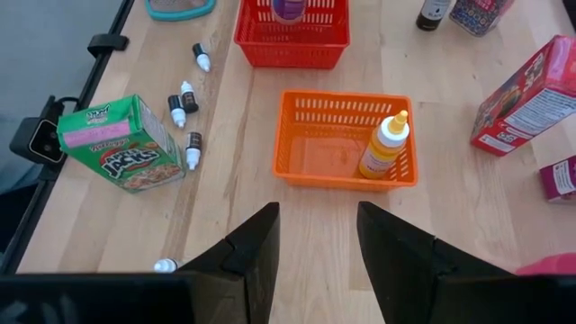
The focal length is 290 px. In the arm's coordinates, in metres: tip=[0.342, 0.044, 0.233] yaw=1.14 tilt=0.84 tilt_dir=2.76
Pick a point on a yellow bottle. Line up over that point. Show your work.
Yellow bottle: pixel (391, 133)
Going straight down, the gripper lands at: (310, 280)
Gap right in the image ≈ 0.078 m
Gap up in the image ≈ 0.120 m
Image right, in the arm's axes = (cos(yaw), sin(yaw)) = (cos(1.14), sin(1.14)) = (0.418, 0.909)
Image up, in the arm's axes = (-sin(yaw), cos(yaw)) = (-0.909, 0.418)
Move = gap right * image right + gap up * image up = 0.078 * (0.418, 0.909) + 0.120 * (-0.909, 0.418) = (-0.076, 0.121) m
Target = tip + move = (0.342, 0.044) + (-0.076, 0.121) = (0.266, 0.165) m
Length of the move = sqrt((-0.076)^2 + 0.121^2) = 0.143 m
Lined up to begin with (within 0.02 m)? 0.143 >= 0.02, so no
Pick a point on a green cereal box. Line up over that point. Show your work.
Green cereal box: pixel (114, 138)
Going straight down, the gripper lands at: (310, 280)
Gap right in the image ≈ -0.175 m
Gap up in the image ≈ 0.107 m
Image right, in the arm's axes = (cos(yaw), sin(yaw)) = (cos(1.14), sin(1.14)) = (0.418, 0.909)
Image up, in the arm's axes = (-sin(yaw), cos(yaw)) = (-0.909, 0.418)
Move = gap right * image right + gap up * image up = -0.175 * (0.418, 0.909) + 0.107 * (-0.909, 0.418) = (-0.170, -0.114) m
Target = tip + move = (0.342, 0.044) + (-0.170, -0.114) = (0.172, -0.070) m
Length of the move = sqrt((-0.170)^2 + (-0.114)^2) = 0.205 m
Lined up to begin with (within 0.02 m)? 0.205 >= 0.02, so no
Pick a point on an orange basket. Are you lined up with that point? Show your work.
Orange basket: pixel (328, 121)
Going straight down, the gripper lands at: (310, 280)
Gap right in the image ≈ 0.029 m
Gap up in the image ≈ 0.193 m
Image right, in the arm's axes = (cos(yaw), sin(yaw)) = (cos(1.14), sin(1.14)) = (0.418, 0.909)
Image up, in the arm's axes = (-sin(yaw), cos(yaw)) = (-0.909, 0.418)
Move = gap right * image right + gap up * image up = 0.029 * (0.418, 0.909) + 0.193 * (-0.909, 0.418) = (-0.163, 0.107) m
Target = tip + move = (0.342, 0.044) + (-0.163, 0.107) = (0.179, 0.151) m
Length of the move = sqrt((-0.163)^2 + 0.107^2) = 0.195 m
Lined up (within 0.02 m)? 0.195 >= 0.02, so no
